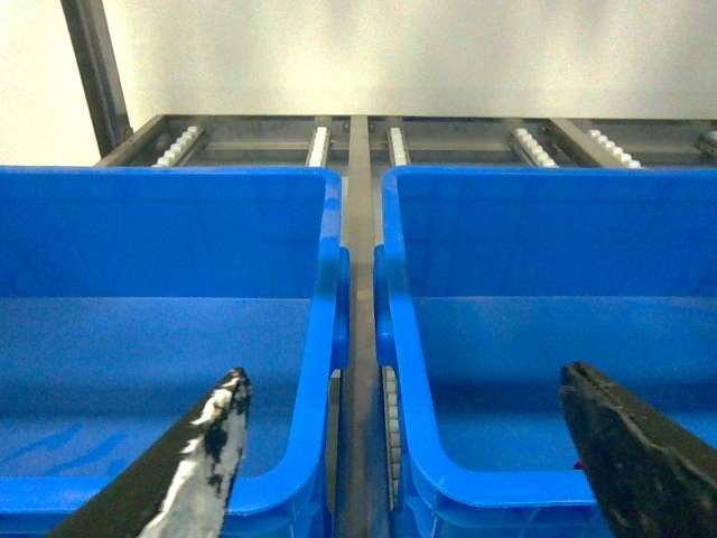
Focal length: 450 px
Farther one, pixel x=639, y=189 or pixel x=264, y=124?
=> pixel x=264, y=124
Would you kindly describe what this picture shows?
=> Two open blue bins sit side by side on a metal frame with rollers, in front of a pale wall, with dark gripper fingers in the foreground.
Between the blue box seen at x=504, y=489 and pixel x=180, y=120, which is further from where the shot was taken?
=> pixel x=180, y=120
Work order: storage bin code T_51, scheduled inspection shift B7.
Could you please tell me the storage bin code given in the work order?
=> The storage bin code is T_51.
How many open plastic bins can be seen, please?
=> There are two open plastic bins.
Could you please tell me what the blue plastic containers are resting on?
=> The blue containers are resting on a grey metal frame with rows of pale rollers.
